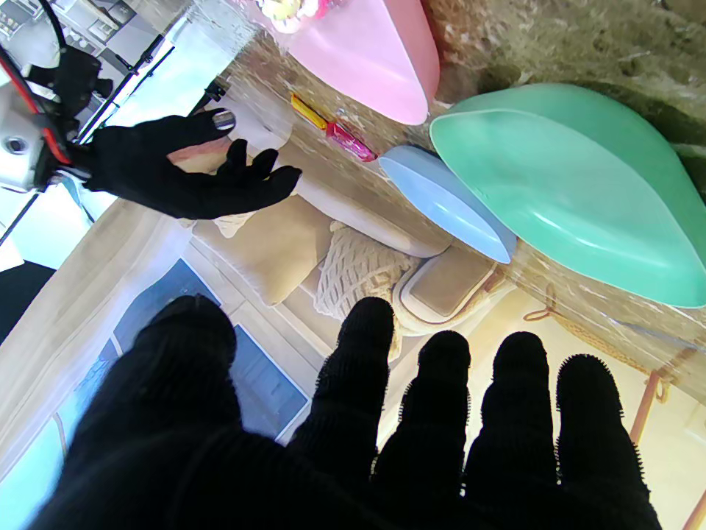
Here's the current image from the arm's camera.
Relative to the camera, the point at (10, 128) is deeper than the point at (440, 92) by 9.1 cm.
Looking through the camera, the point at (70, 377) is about 89.2 cm away.
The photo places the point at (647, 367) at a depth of 47.0 cm.
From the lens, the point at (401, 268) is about 69.7 cm away.
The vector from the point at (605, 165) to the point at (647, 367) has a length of 44.4 cm.
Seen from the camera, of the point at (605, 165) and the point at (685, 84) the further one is the point at (605, 165).
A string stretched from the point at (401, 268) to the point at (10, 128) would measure 52.2 cm.
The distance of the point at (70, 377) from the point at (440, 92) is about 99.2 cm.
